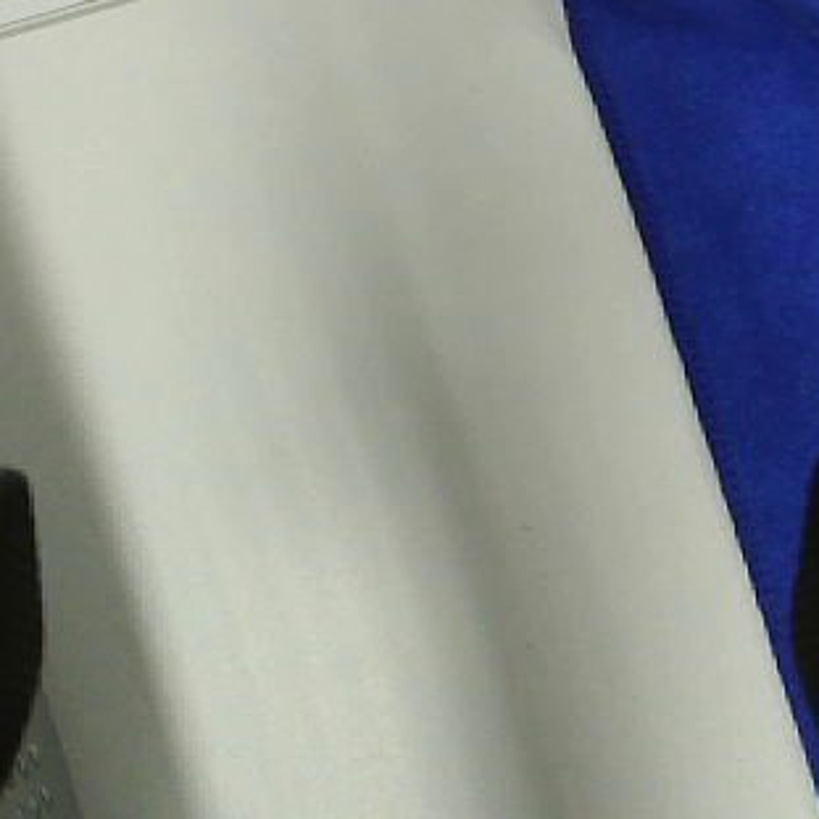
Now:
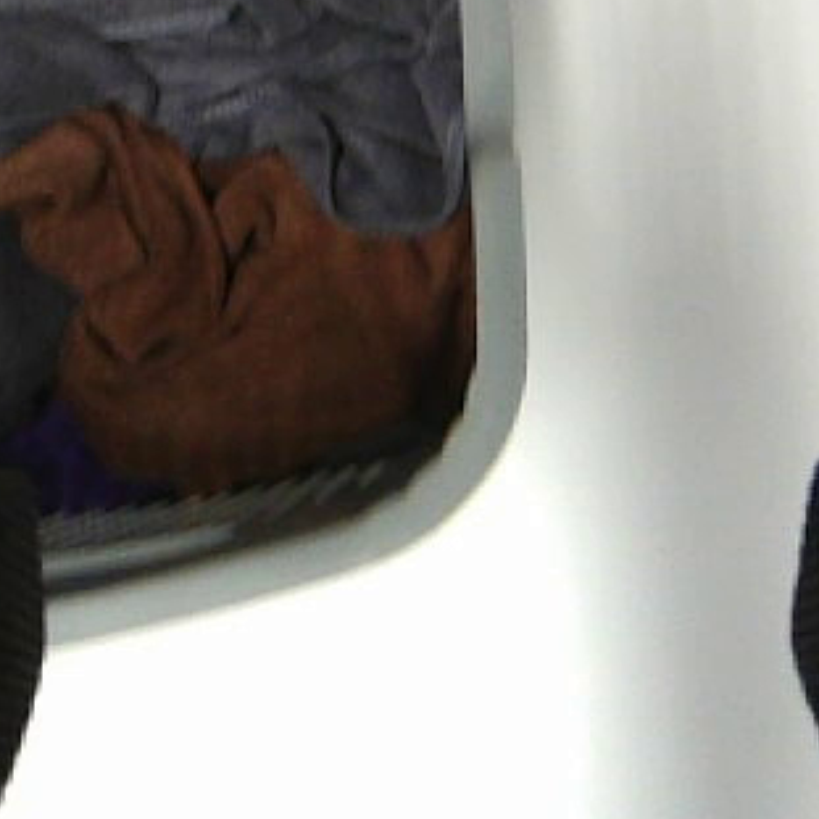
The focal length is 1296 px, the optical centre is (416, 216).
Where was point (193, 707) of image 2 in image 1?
out of view
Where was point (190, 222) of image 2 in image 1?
out of view
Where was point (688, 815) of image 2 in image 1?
out of view
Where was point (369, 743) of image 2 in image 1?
out of view
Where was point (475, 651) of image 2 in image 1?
out of view
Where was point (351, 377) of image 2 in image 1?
out of view
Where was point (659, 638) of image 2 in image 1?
out of view
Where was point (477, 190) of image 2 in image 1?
out of view
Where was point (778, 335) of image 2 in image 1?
out of view
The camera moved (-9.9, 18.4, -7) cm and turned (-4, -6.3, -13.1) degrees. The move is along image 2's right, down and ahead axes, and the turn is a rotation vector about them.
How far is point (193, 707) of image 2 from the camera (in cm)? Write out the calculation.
Match in image 1: out of view, so can't triangulate
Depth by eye ≈ 42.8 cm
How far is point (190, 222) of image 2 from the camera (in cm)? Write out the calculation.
Match in image 1: out of view, so can't triangulate
Depth by eye ≈ 40.8 cm
